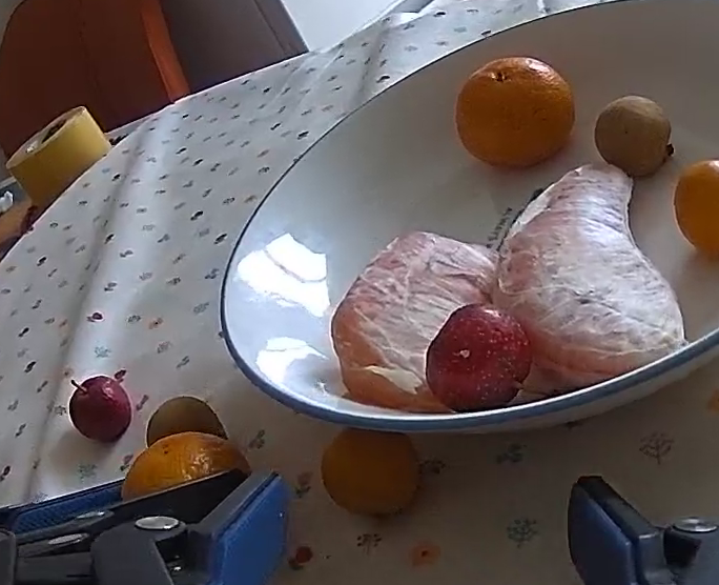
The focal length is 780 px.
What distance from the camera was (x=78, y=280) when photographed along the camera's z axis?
42.2cm

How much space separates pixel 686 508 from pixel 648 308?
4.8 centimetres

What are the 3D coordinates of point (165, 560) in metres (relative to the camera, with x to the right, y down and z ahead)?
(-0.025, 0.033, 0.093)

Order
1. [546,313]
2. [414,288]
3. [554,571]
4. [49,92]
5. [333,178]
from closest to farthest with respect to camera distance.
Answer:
[554,571] → [546,313] → [414,288] → [333,178] → [49,92]

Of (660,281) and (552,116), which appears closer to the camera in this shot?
(660,281)

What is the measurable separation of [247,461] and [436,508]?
58 mm

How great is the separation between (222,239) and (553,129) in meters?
0.17

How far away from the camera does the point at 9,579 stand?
79mm

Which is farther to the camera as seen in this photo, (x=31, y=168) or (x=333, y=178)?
(x=31, y=168)

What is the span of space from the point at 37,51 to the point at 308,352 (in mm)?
1191

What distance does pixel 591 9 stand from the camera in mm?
280

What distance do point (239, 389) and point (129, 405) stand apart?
53 millimetres

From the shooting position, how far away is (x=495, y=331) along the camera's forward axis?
6.79 inches

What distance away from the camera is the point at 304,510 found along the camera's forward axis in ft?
0.69

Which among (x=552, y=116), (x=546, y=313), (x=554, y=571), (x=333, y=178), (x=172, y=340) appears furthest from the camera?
(x=172, y=340)

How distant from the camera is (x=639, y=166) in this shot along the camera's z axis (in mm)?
235

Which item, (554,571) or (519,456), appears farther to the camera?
(519,456)

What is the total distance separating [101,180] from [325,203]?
299mm

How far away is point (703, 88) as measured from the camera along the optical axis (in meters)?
0.24

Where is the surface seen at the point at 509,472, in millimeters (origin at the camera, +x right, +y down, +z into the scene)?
(36, 44, 186)

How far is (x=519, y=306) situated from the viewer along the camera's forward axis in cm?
18.8

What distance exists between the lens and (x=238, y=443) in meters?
0.25

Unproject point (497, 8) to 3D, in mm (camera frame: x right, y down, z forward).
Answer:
(81, -170, 444)
